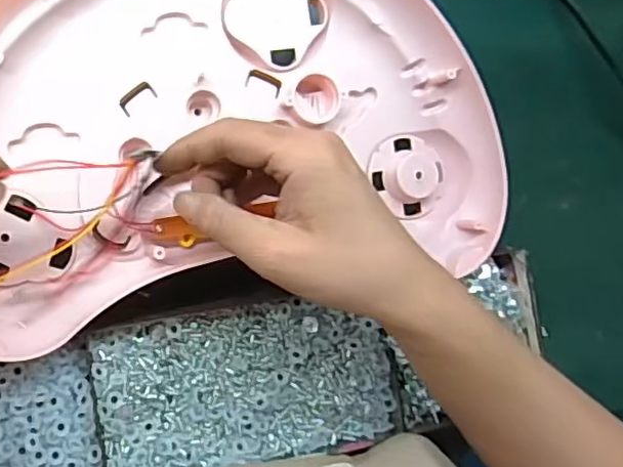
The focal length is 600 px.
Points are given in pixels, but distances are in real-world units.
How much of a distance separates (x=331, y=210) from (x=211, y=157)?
0.211ft

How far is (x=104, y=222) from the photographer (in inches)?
13.04

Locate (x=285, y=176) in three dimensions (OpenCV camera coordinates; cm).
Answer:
(-1.4, -2.6, 28.1)

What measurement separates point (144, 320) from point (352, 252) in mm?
135

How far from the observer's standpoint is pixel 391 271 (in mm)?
295

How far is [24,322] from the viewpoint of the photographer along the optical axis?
305 mm

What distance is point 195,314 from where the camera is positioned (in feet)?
1.168

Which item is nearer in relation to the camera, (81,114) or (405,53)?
(81,114)

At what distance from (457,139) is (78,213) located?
24.0 cm

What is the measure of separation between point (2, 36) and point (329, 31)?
0.201 metres

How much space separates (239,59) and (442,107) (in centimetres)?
13.2

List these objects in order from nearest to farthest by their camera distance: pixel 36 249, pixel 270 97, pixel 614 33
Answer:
pixel 36 249 < pixel 270 97 < pixel 614 33

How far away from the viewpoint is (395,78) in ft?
1.329

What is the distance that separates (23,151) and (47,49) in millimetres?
60

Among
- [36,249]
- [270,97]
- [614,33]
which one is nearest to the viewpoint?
[36,249]

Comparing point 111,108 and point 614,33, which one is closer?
point 111,108

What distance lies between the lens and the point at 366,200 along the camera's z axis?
0.957 feet

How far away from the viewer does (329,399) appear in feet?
1.286

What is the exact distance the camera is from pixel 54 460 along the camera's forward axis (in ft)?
1.069

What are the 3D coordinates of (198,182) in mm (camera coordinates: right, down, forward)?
(-60, -27, 312)

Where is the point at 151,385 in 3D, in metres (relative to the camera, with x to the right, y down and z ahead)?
(-0.095, 0.089, 0.347)

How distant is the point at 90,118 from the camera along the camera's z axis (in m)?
0.330

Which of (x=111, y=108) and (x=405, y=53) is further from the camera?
(x=405, y=53)
